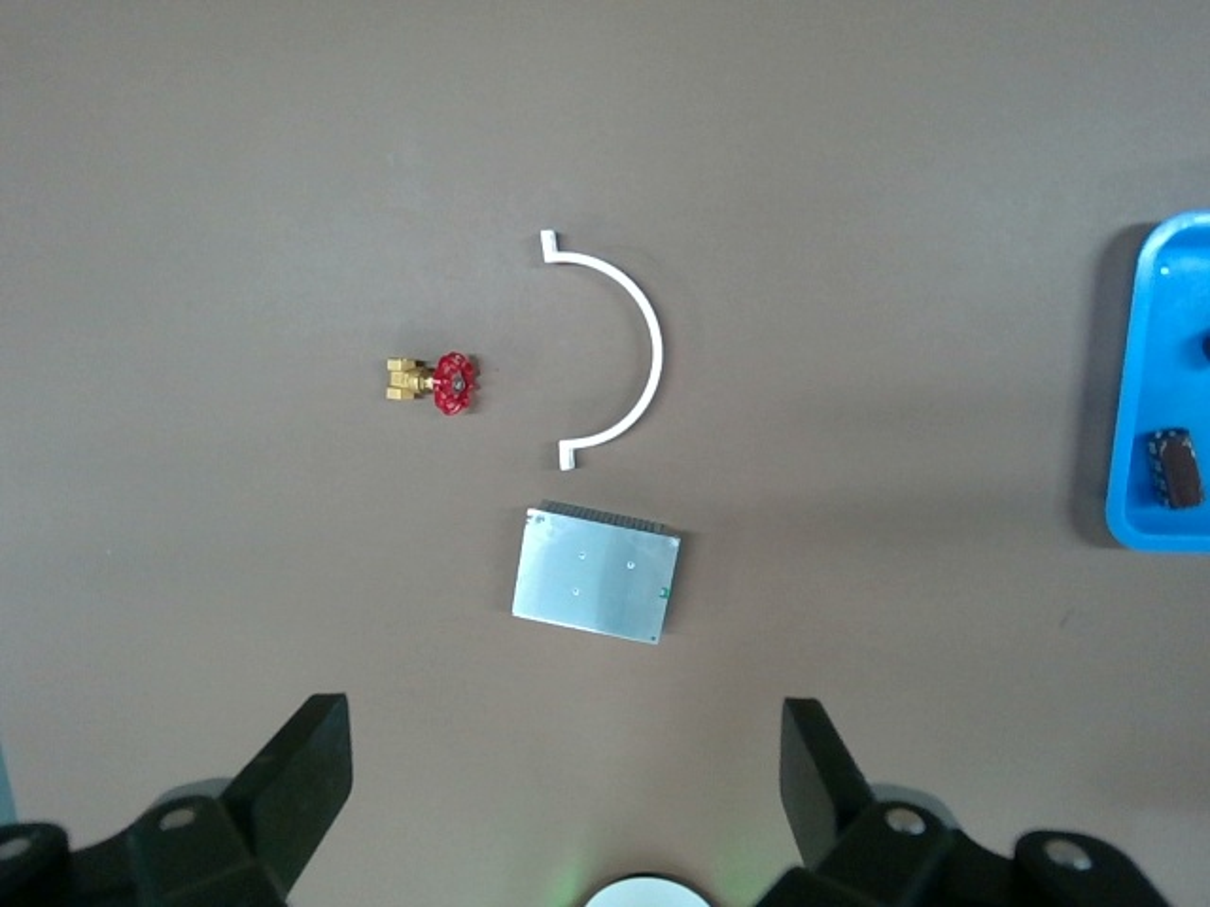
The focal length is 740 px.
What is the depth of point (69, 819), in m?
0.762
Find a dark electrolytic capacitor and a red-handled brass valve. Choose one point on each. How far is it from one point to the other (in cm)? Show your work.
Dark electrolytic capacitor: at (1169, 448), depth ≈ 57.4 cm
Red-handled brass valve: at (413, 378), depth ≈ 61.8 cm
Difference across the image ≈ 61.1 cm
Depth difference = 61.8 − 57.4 = 4.4 cm
Distance = √(difference across the image² + depth difference²) = √(61.1² + 4.4²) = 61.3 cm
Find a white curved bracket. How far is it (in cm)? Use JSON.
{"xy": [553, 256], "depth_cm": 59.1}
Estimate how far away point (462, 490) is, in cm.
65.8
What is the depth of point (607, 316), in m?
0.618
